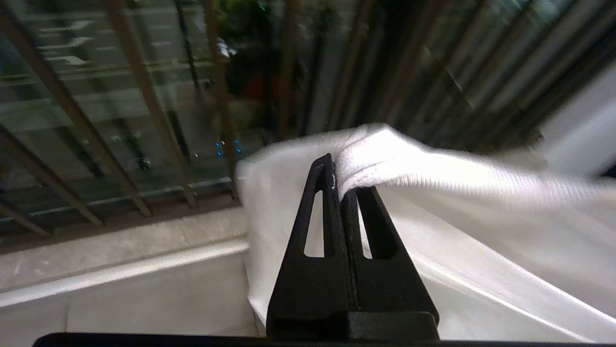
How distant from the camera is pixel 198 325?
1.088m

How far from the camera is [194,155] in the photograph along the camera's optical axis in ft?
2.548

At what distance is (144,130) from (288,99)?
1.036 ft

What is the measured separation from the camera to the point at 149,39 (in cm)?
49.9

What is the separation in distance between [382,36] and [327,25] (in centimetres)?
12.6

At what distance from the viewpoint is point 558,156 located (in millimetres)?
1301

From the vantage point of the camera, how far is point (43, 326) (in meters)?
1.012

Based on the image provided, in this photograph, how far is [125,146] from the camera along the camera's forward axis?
0.681 m

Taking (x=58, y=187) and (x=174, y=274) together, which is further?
(x=174, y=274)

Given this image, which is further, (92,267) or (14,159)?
(92,267)

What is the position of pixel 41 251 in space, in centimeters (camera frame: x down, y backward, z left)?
(21.2, -87.6, 75.7)

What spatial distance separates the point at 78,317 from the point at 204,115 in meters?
0.907

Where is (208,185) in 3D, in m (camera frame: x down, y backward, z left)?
(0.024, -0.912, 0.292)

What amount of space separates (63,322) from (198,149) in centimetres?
82.9

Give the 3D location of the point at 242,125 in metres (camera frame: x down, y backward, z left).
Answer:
(-0.122, -0.736, 0.156)

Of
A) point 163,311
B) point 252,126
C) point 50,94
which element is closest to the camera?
point 50,94

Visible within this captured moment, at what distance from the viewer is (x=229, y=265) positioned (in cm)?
120.9

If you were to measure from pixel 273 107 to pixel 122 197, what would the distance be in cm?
48.5

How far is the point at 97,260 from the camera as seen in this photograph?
0.898 metres

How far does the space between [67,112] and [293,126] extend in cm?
46.2

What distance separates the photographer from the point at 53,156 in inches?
25.43

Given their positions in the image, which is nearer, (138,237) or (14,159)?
(14,159)

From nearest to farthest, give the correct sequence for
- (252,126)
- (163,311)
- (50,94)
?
(50,94) < (252,126) < (163,311)
